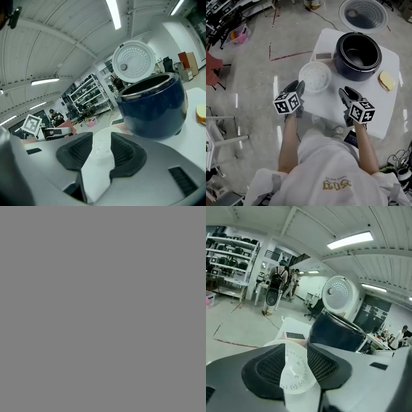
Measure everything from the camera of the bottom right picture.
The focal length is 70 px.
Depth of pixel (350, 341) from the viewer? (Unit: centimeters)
28.9 cm

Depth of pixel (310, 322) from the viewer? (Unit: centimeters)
282.6 cm

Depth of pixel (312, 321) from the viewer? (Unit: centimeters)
299.1 cm

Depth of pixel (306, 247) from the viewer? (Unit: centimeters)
261.3 cm

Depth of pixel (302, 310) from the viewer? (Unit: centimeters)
378.1 cm

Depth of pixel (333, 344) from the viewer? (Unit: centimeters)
30.4 cm

